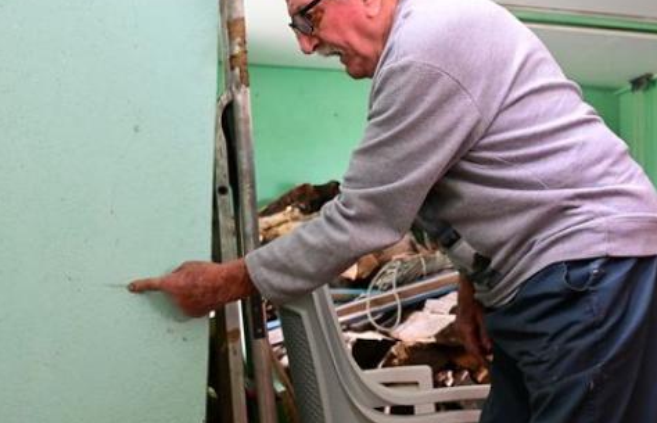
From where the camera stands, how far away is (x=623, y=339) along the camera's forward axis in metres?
1.12

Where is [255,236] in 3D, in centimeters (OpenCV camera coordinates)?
(-15, 5, 160)

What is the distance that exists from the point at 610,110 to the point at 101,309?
4.24 m

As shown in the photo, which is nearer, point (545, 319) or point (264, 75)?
point (545, 319)

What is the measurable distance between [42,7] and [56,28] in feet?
0.13

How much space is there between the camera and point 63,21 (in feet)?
4.36

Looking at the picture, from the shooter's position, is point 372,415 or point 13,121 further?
point 372,415

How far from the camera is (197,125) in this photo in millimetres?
1379

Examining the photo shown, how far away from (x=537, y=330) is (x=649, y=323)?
0.17 meters

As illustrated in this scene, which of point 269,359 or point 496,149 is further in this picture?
point 269,359

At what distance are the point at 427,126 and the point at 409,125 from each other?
3 centimetres

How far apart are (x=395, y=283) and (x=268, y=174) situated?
6.33 feet

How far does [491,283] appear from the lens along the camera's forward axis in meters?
1.26

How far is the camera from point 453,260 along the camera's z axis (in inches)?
53.3

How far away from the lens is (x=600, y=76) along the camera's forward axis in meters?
4.62

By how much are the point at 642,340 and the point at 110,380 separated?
858mm

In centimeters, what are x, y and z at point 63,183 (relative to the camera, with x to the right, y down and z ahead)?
(-44, -5, 132)

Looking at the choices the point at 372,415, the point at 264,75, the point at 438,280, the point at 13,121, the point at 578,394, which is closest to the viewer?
the point at 578,394

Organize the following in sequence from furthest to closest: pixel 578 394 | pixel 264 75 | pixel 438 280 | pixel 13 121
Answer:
pixel 264 75
pixel 438 280
pixel 13 121
pixel 578 394

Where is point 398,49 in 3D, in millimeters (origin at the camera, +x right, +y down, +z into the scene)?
(107, -246, 1183)

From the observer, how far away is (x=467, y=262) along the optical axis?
130cm

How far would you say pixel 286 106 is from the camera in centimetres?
460

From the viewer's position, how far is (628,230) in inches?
44.9
